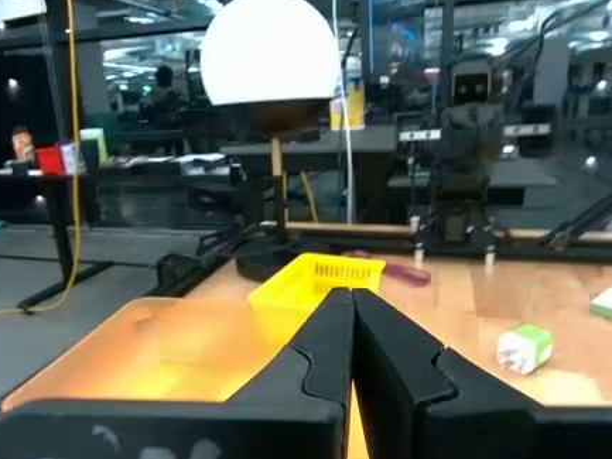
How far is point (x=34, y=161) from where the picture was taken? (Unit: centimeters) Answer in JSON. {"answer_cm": 251.1}
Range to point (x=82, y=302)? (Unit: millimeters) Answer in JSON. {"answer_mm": 2729}
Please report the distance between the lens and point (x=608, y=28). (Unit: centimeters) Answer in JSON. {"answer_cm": 313.1}
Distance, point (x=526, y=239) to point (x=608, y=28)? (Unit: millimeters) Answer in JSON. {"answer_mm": 3247}
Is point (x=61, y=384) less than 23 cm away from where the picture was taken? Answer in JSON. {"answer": false}
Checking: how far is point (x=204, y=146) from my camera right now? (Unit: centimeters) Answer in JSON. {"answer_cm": 326.4}
